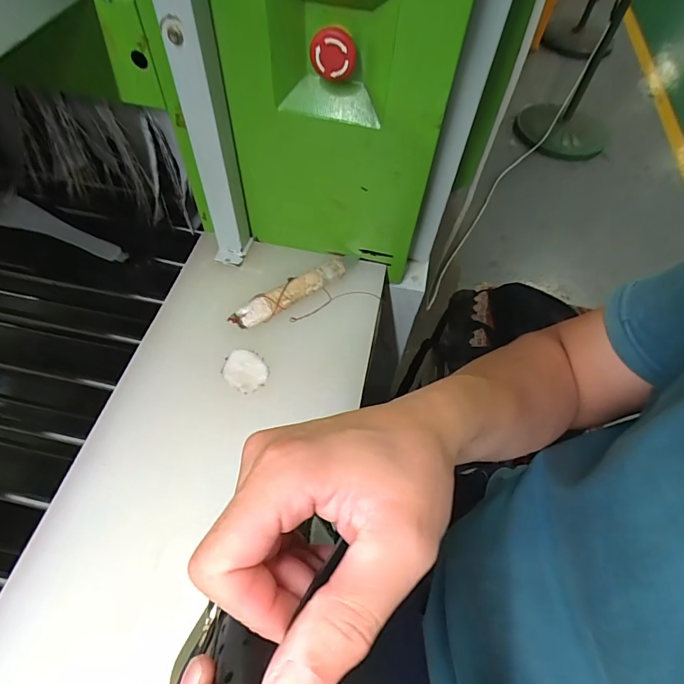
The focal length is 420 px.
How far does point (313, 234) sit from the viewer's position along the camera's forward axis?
50.9 cm

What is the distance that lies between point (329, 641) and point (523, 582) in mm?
229

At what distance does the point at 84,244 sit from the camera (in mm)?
522

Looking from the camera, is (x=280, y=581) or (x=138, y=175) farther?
(x=138, y=175)

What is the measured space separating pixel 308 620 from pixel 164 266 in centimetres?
53.5

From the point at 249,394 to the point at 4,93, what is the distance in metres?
0.414

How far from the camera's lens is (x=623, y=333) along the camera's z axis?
0.302m

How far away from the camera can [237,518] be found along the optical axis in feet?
0.516

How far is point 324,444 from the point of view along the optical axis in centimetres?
17.4

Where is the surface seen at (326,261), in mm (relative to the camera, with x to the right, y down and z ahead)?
(-18, -95, 498)

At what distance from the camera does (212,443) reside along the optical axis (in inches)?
15.48

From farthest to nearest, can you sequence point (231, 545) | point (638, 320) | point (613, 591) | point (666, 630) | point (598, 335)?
point (598, 335) → point (638, 320) → point (613, 591) → point (666, 630) → point (231, 545)

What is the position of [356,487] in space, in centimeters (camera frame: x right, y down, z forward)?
(0.6, 5.8, 16.7)

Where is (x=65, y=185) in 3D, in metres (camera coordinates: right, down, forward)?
(-0.335, -0.189, 0.508)

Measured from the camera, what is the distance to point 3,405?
0.668 metres

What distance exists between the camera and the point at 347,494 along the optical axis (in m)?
0.167

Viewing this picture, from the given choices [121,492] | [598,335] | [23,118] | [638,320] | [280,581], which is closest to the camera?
[280,581]

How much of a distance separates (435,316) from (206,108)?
116.2 cm

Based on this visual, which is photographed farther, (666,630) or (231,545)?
(666,630)

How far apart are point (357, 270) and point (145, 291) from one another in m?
0.276

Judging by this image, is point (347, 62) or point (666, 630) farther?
point (347, 62)

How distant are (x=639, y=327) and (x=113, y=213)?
1.892 ft

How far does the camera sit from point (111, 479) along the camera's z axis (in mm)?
373
